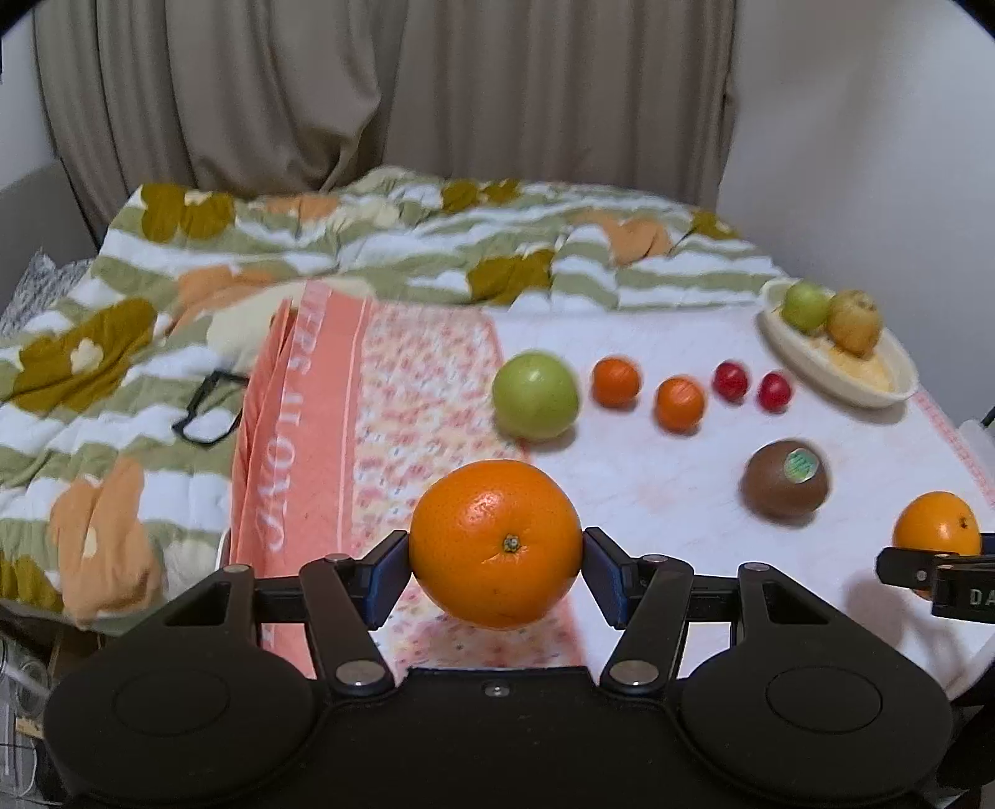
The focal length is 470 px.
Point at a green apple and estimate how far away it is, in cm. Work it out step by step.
Location: (536, 400)
Edges: (527, 351), (543, 440)
Apparent span = sqrt((543 - 527)**2 + (440 - 351)**2) = 90 px
Real span ~ 5.5 cm
Depth = focal length * real span / apparent span = 470 * 5.5 / 90 = 28.7 cm
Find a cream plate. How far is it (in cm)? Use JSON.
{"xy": [793, 343], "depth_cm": 34.5}
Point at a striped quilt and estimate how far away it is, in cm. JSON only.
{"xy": [112, 506], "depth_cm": 43.7}
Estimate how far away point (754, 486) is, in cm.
25.2
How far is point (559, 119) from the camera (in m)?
1.177
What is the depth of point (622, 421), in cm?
31.3
